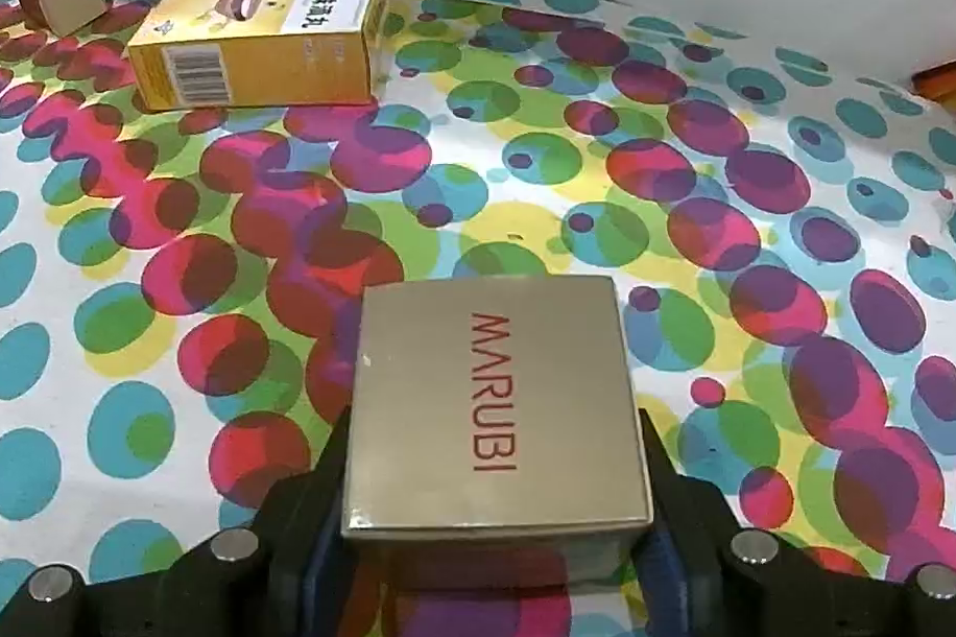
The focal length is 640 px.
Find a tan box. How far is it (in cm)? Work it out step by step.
Location: (494, 454)
Edges: (350, 434), (638, 430)
Apparent span = √((638 - 350)² + (434 - 430)²) = 288 px
True span ≈ 4.2 cm
Distance from the camera = focal length × true span / apparent span = 640 × 4.2 / 288 = 9.3 cm
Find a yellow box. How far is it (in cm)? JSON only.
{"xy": [291, 36], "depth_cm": 18.7}
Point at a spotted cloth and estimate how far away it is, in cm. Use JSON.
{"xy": [882, 328], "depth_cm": 15.6}
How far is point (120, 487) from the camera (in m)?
0.119
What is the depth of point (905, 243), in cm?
17.8
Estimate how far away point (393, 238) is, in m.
0.172
